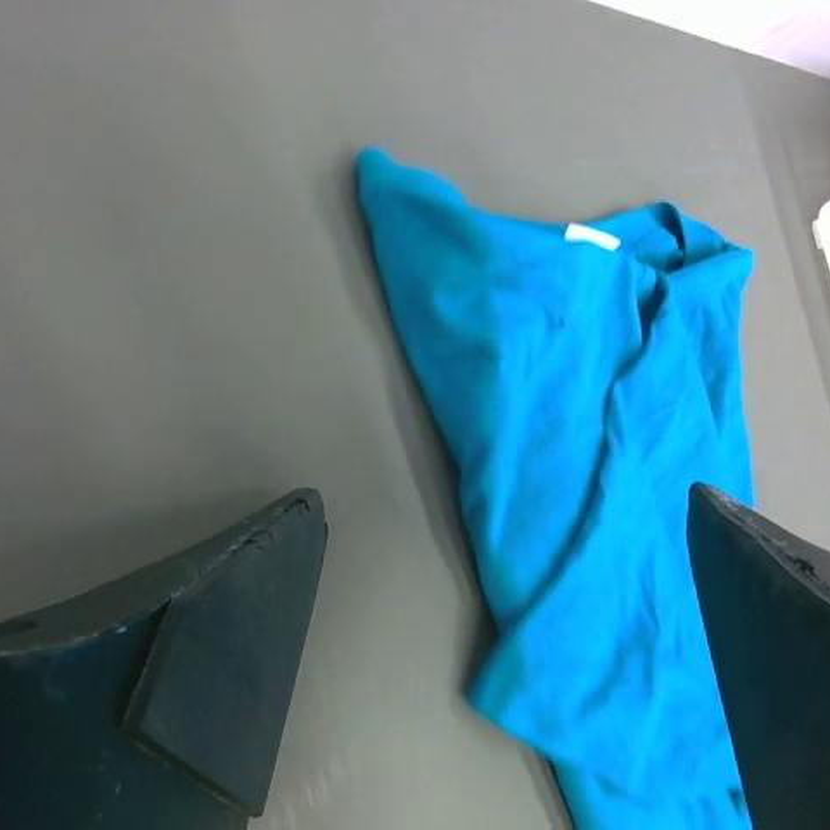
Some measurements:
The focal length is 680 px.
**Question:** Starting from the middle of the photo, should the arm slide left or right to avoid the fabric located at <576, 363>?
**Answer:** left

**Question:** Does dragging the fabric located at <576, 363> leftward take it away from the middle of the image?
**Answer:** no

